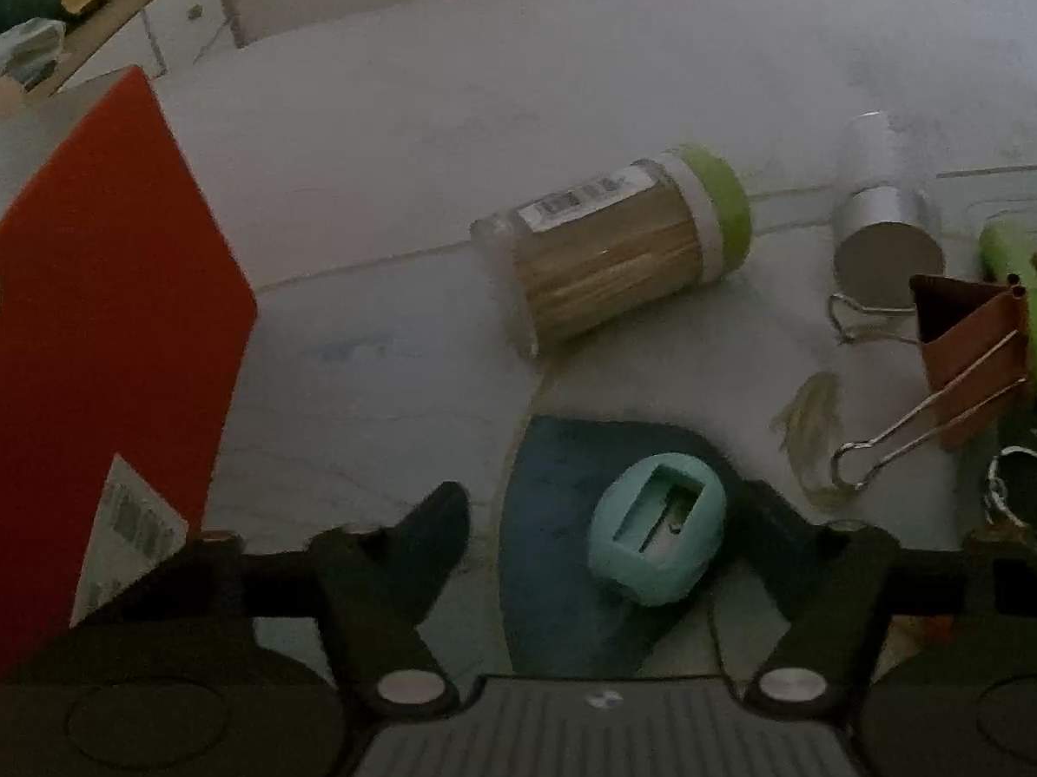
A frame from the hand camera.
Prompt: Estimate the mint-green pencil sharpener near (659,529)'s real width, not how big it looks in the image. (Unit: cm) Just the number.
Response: 3.0

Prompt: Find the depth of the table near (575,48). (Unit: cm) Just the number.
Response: 35.5

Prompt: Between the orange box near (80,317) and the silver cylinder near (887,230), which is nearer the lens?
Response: orange box

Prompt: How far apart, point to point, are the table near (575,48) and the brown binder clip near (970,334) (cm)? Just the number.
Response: 29.2

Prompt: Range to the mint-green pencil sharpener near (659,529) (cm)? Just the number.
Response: 14.5

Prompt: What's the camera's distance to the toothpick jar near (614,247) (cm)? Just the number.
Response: 18.4

